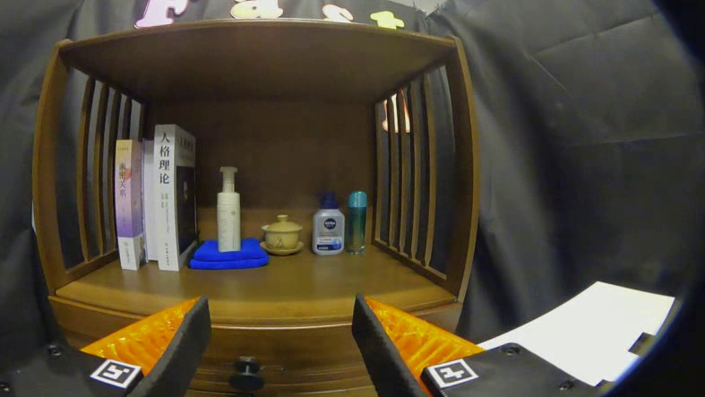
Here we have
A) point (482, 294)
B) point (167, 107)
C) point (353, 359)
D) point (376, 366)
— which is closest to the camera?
point (376, 366)

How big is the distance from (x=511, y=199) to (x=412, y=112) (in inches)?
27.34

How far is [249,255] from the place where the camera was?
459mm

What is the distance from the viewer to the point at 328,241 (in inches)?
22.10

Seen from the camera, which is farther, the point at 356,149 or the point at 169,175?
the point at 356,149

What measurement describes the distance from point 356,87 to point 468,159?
29.1 cm

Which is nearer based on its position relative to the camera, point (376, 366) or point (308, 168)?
point (376, 366)

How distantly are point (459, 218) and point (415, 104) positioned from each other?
247 mm

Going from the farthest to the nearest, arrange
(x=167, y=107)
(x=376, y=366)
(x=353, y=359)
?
1. (x=167, y=107)
2. (x=353, y=359)
3. (x=376, y=366)

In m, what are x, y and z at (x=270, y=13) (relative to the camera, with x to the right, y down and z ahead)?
(-0.308, -0.921, 0.998)

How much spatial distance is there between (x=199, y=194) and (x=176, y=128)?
0.223 m

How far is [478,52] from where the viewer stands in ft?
3.584

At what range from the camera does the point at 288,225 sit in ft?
1.797

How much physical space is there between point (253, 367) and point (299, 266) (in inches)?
9.42

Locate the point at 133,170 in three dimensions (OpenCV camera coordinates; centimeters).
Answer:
(-32.8, -4.6, 35.4)

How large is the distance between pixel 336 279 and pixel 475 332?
34.18 inches

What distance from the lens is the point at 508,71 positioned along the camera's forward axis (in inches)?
38.05

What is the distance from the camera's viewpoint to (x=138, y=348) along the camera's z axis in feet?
0.242

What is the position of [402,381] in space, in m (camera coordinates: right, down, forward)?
(0.020, 0.068, 0.077)

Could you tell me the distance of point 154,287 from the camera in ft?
1.045

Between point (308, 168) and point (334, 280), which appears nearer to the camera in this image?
point (334, 280)

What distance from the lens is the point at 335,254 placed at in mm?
567

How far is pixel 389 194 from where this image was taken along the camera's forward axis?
58.5 cm
